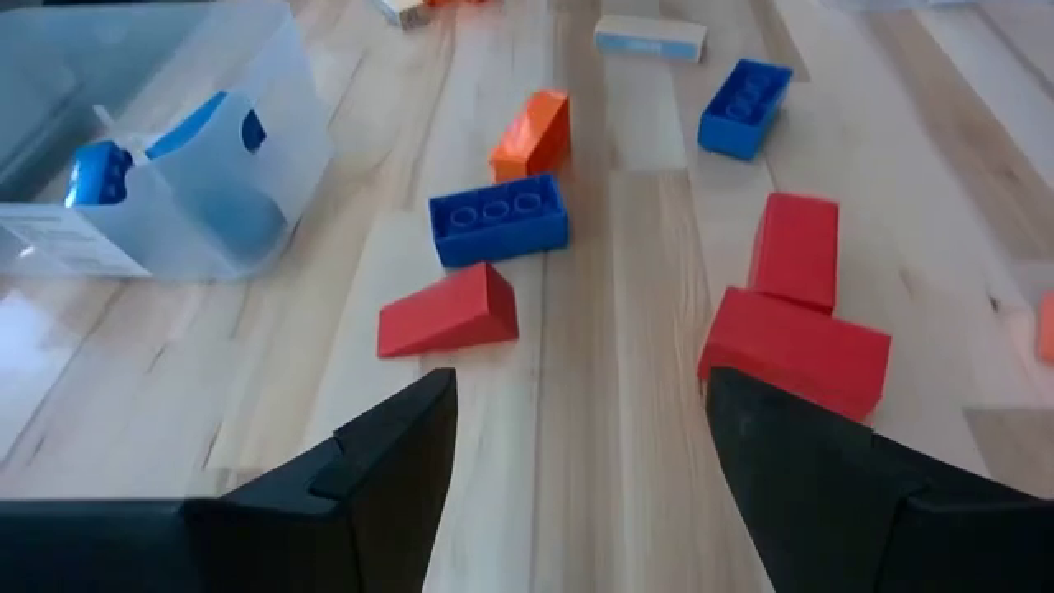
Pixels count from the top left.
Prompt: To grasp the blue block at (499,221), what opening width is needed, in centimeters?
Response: 3.7 cm.

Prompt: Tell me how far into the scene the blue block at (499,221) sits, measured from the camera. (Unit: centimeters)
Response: 26.0 cm.

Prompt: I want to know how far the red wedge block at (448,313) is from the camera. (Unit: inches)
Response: 9.2 in.

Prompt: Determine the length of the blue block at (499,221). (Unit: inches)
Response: 2.6 in.

